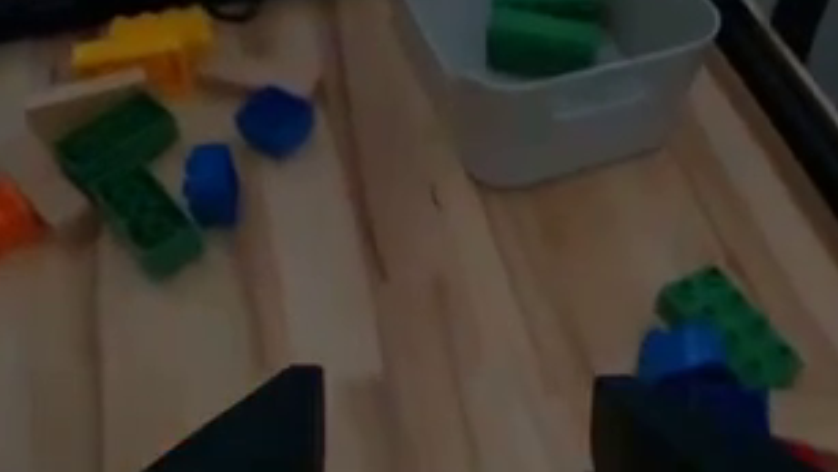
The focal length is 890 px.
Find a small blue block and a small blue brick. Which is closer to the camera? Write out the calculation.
Small blue block: at (277, 115), depth ≈ 50.5 cm
Small blue brick: at (678, 353), depth ≈ 38.7 cm
Depths: 38.7 < 50.5
Answer: small blue brick
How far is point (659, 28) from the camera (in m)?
0.50
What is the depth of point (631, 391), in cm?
9.9
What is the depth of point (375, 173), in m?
0.50
